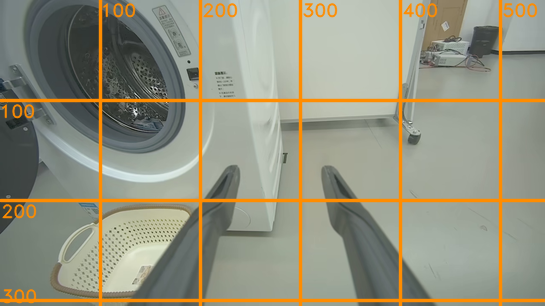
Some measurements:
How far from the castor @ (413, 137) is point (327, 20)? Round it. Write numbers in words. sixty-five centimetres
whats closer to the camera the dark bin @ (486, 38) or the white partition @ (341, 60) the white partition
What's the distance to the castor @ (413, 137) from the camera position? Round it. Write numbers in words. ninety-five centimetres
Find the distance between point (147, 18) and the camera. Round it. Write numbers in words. thirty-four centimetres
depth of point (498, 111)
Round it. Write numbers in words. one hundred nineteen centimetres
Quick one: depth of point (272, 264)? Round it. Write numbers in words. fifty-seven centimetres
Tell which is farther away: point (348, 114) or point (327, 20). point (348, 114)
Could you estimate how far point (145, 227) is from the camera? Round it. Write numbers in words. sixty-one centimetres
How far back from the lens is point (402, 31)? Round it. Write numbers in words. eighty-six centimetres
